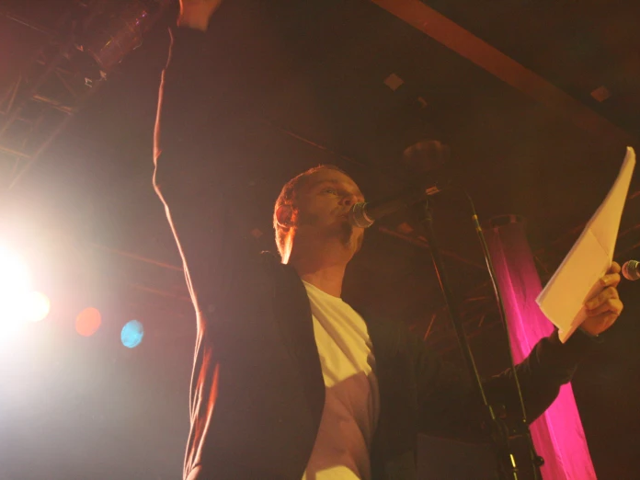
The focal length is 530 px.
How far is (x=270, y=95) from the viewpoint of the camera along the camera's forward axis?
389cm

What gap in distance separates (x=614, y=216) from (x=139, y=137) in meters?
3.47

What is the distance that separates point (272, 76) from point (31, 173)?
1.97m

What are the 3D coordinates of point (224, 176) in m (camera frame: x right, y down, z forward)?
(-0.26, -0.18, 1.46)

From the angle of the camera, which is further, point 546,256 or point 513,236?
point 546,256

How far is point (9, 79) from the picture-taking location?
3571 millimetres

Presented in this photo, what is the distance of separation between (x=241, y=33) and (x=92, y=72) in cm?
100

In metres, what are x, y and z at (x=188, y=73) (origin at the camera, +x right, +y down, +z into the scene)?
(-0.36, -0.45, 1.45)

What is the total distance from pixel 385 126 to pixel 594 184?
7.16 ft

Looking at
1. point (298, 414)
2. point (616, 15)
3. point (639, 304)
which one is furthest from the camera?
point (639, 304)

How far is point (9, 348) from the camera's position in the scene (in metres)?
4.63

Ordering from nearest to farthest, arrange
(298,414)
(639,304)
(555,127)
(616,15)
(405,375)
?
(298,414) < (405,375) < (616,15) < (555,127) < (639,304)

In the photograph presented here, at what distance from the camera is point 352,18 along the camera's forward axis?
3433mm

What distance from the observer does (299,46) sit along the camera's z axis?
3.57 metres

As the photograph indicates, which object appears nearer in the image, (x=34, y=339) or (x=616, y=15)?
(x=616, y=15)

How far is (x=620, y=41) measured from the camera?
3.64 metres

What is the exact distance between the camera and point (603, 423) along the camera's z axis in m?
5.37

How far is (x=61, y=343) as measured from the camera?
4.80m

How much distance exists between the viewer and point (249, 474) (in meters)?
1.15

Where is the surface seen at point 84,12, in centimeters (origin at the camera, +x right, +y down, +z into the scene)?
(-144, -139, 328)

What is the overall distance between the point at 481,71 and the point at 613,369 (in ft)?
11.8

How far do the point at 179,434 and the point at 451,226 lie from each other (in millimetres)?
3381

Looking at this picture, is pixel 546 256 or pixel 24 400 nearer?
pixel 24 400
